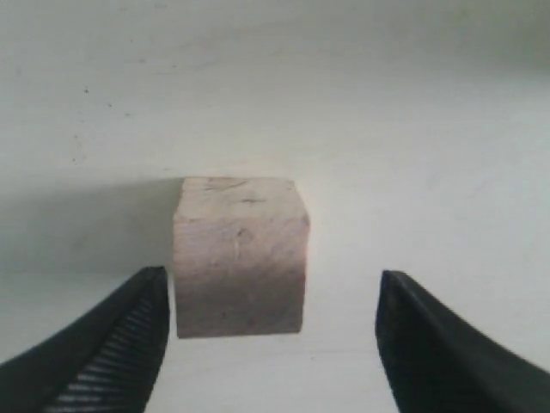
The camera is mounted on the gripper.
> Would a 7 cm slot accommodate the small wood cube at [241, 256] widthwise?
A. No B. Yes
B. Yes
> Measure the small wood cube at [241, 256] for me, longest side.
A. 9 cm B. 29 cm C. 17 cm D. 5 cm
D. 5 cm
